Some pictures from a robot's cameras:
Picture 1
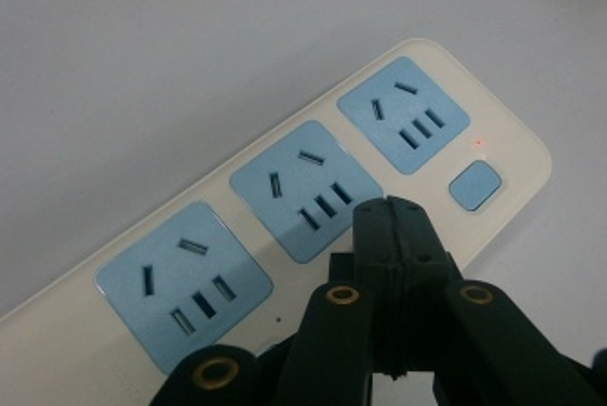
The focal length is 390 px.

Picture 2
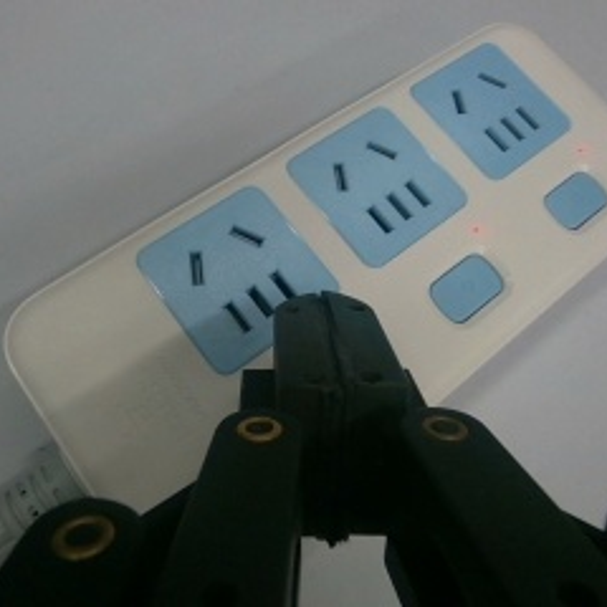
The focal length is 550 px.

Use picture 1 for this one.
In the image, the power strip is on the left.
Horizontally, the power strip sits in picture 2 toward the right.
